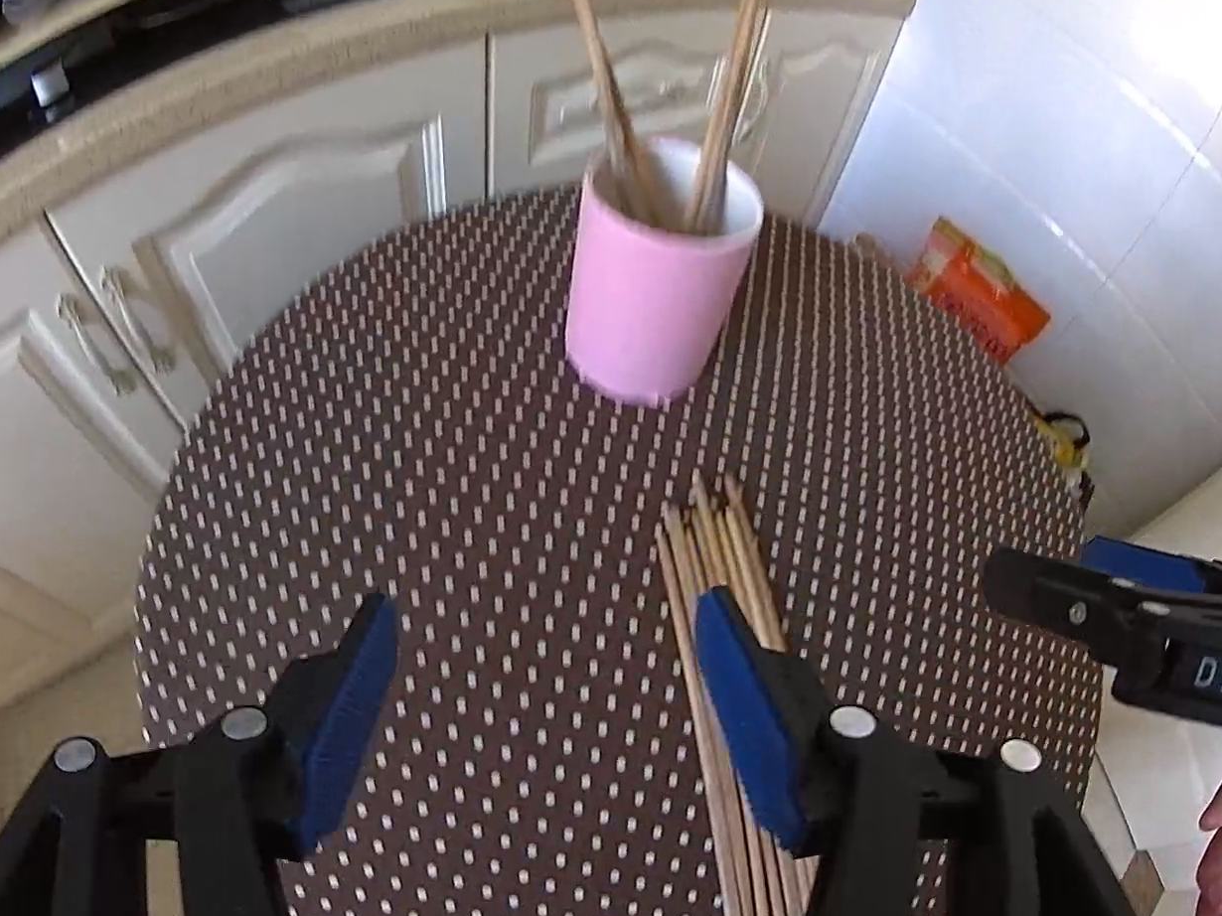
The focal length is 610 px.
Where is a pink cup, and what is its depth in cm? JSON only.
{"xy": [651, 295], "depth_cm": 25.4}
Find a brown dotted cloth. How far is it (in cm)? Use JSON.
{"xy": [514, 901], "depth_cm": 19.6}
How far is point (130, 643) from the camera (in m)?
0.85
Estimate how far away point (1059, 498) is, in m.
0.31
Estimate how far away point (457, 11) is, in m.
0.41
